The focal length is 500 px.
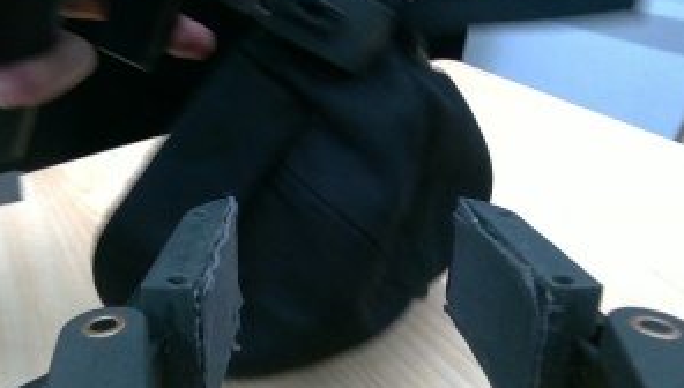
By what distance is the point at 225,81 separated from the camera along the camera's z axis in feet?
0.588

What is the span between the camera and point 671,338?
0.216ft

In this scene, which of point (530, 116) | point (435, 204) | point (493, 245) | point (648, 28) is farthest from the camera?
point (648, 28)

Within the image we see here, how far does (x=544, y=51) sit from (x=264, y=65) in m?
1.431

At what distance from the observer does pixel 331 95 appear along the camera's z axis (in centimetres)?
18.0

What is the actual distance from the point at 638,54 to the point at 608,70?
2.98 inches

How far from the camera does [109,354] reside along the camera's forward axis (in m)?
0.058

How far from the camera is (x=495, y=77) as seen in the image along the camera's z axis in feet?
2.003

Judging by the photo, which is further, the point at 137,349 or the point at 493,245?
the point at 493,245

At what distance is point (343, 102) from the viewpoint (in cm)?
18.0

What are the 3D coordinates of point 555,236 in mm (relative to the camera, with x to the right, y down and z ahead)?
(146, 30, 358)

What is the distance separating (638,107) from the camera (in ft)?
4.370

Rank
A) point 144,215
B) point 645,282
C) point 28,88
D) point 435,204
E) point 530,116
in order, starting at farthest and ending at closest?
1. point 530,116
2. point 645,282
3. point 435,204
4. point 144,215
5. point 28,88

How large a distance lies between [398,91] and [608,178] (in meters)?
0.310

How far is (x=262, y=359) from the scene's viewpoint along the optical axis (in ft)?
0.743

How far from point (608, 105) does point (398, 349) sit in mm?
1334

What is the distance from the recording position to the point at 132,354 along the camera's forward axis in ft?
0.191

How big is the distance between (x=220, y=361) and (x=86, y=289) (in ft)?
0.835

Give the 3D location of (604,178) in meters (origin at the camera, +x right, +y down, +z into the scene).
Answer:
(0.212, -0.012, 0.425)

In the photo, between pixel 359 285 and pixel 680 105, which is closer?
pixel 359 285

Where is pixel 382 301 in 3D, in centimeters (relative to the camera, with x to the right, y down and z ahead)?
(1.9, 5.3, 24.7)

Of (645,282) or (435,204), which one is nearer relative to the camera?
(435,204)

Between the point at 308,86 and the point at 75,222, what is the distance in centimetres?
25.4
